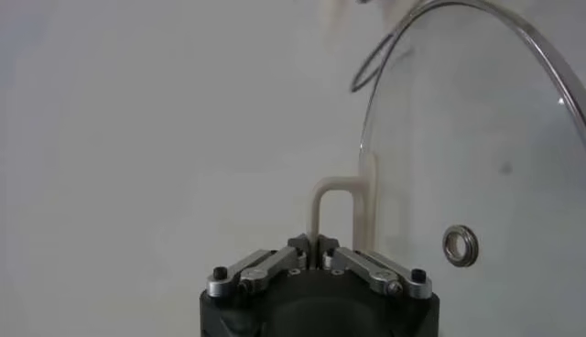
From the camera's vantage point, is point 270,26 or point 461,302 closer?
point 461,302

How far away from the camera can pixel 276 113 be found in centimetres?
55.9

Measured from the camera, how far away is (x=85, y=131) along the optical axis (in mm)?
587

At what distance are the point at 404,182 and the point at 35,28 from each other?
30.45 inches

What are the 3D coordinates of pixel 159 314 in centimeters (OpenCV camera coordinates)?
(-26.0, 27.4, 58.3)

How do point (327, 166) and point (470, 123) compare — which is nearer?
point (470, 123)

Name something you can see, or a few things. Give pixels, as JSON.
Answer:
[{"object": "glass lid", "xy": [476, 156]}]

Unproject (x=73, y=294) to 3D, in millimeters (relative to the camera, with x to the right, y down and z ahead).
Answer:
(-439, 241, 598)

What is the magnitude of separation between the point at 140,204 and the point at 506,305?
0.590 metres

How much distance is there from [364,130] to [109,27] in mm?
527

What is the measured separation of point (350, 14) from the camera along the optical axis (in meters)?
0.560

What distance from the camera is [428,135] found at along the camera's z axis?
496 mm

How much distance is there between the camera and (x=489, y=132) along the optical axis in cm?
34.6

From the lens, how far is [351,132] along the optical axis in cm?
55.4

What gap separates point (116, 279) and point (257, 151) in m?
0.378

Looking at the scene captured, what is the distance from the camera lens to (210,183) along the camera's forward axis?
0.571 metres

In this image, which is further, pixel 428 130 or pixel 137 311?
pixel 137 311

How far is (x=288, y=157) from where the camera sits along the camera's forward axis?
0.560 metres
